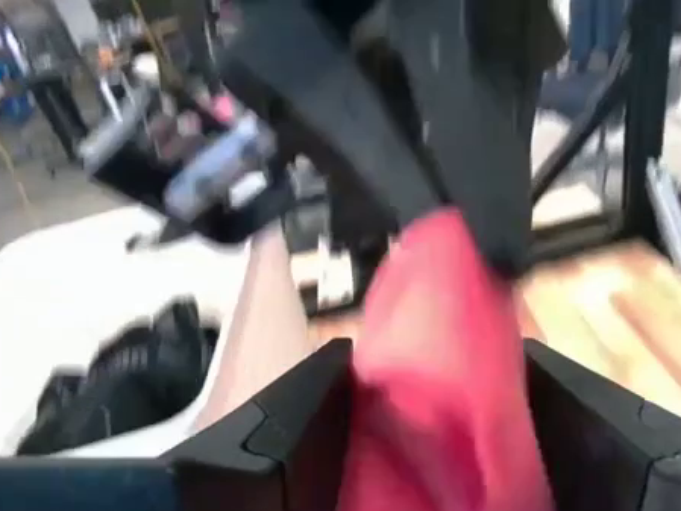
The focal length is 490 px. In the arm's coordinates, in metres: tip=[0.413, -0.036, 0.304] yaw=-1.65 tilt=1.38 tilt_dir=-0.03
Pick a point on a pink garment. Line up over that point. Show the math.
Pink garment: pixel (445, 482)
Going straight down, the gripper lands at: (438, 363)
Error right in the picture ≈ 0.000 m
Error up in the picture ≈ -0.034 m
Picture right, in the arm's axes = (cos(yaw), sin(yaw)) = (cos(-1.65), sin(-1.65)) = (-0.079, -0.997)
Picture up, in the arm's axes = (-sin(yaw), cos(yaw)) = (0.997, -0.079)
Move = error right · picture right + error up · picture up = 0.000 · (-0.079, -0.997) + (-0.034) · (0.997, -0.079) = (-0.034, 0.003) m
Target = tip + move = (0.413, -0.036) + (-0.034, 0.003) = (0.379, -0.033) m
Length of the move = √((-0.034)² + 0.003²) = 0.034 m
Lined up already (within 0.02 m)? 0.034 ≥ 0.02, so no
